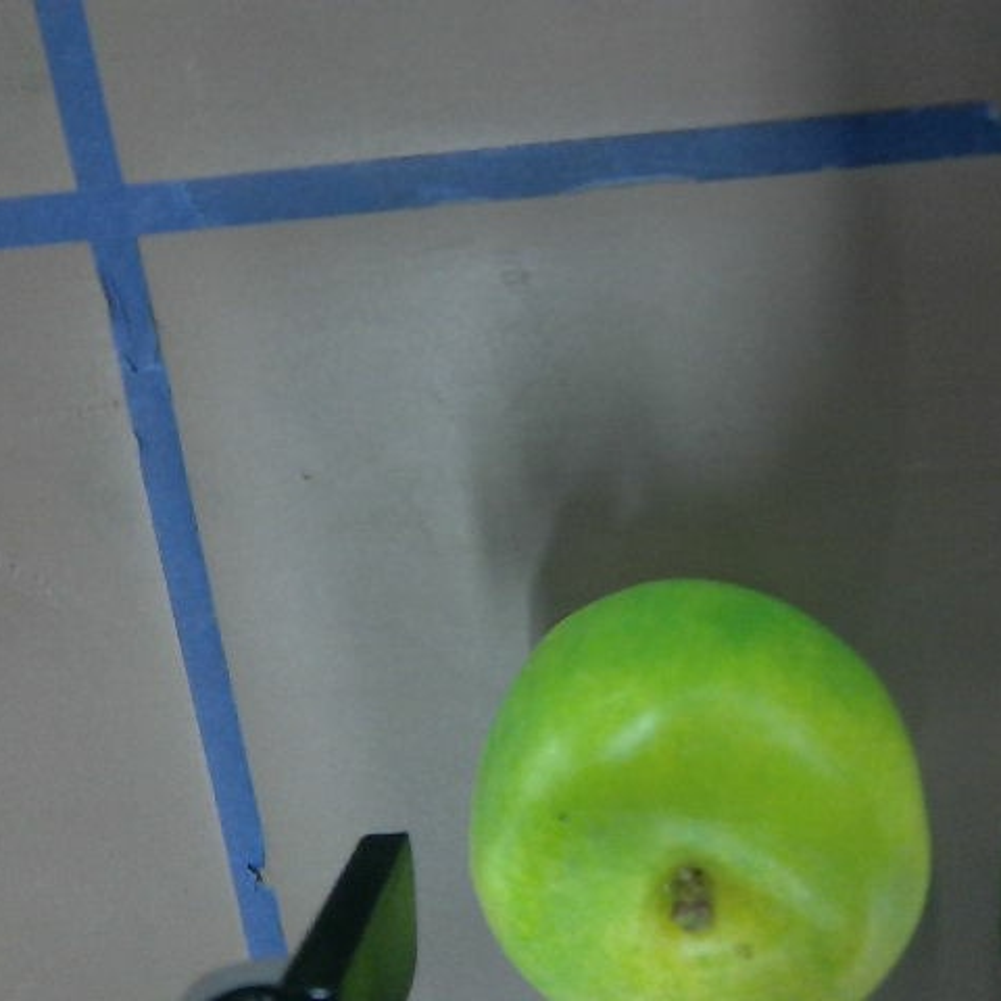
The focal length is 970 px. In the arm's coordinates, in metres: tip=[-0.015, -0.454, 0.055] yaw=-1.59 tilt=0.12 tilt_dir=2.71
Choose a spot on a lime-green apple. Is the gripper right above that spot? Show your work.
Lime-green apple: pixel (701, 803)
Going straight down, the gripper lands at: (702, 851)
Gap right in the picture ≈ 0.000 m
Gap up in the picture ≈ 0.011 m
Picture right, in the arm's axes = (cos(yaw), sin(yaw)) = (cos(-1.59), sin(-1.59)) = (-0.019, -1.000)
Picture up, in the arm's axes = (-sin(yaw), cos(yaw)) = (1.000, -0.019)
Move = gap right × picture right + gap up × picture up = 0.000 × (-0.019, -1.000) + 0.011 × (1.000, -0.019) = (0.011, 0.000) m
New position = tip + move = (-0.015, -0.454) + (0.011, 0.000) = (-0.004, -0.454) m
Distance to move = √(0.011² + 0.000²) = 0.011 m
Lined up (within 0.02 m)? 0.011 < 0.02, so yes
